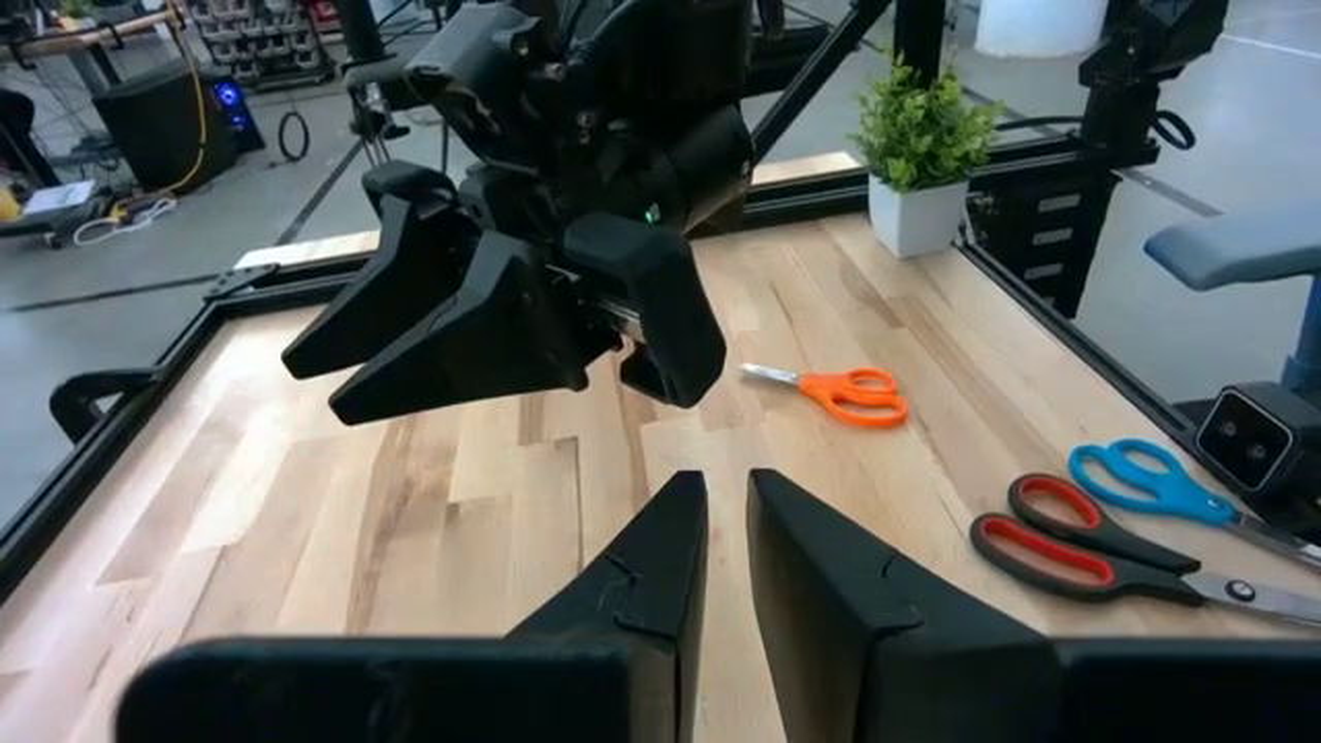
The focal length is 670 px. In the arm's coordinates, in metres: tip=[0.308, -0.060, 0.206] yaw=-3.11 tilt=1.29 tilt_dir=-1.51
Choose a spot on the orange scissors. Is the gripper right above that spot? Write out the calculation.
Orange scissors: at (863, 389)
Going straight down, the gripper lands: below the image
Offset right in the image ≈ 0.104 m
Offset up in the image ≈ 0.301 m
Image right, in the arm's axes = (cos(yaw), sin(yaw)) = (cos(-3.11), sin(-3.11)) = (-1.000, -0.032)
Image up, in the arm's axes = (-sin(yaw), cos(yaw)) = (0.032, -1.000)
Move = offset right · image right + offset up · image up = 0.104 · (-1.000, -0.032) + 0.301 · (0.032, -1.000) = (-0.094, -0.304) m
New position = tip + move = (0.308, -0.060) + (-0.094, -0.304) = (0.214, -0.364) m
Distance to move = √((-0.094)² + (-0.304)²) = 0.318 m
Lined up (within 0.02 m)? 0.318 ≥ 0.02, so no
